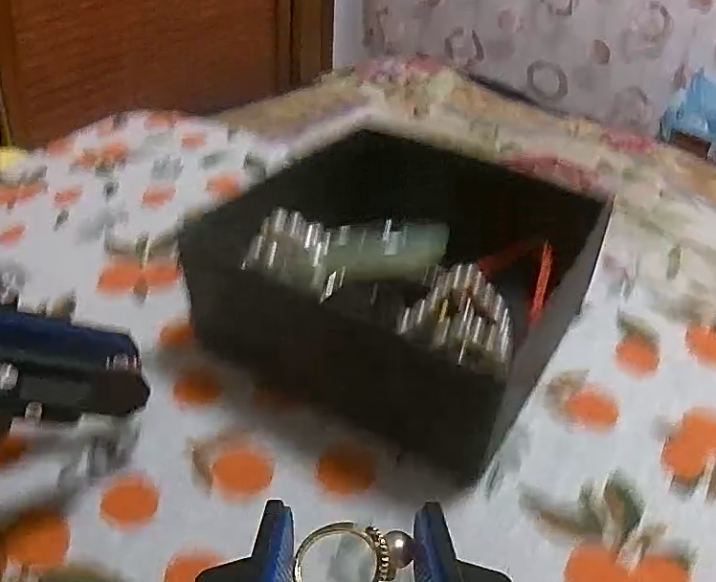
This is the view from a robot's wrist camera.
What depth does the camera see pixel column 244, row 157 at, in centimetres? 38.4
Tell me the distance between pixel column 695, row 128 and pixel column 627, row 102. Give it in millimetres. 283
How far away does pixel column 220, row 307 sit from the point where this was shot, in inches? 8.4
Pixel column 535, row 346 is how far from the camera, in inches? 6.9
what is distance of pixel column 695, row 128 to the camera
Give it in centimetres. 163.0
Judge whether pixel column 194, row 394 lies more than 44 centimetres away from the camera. no
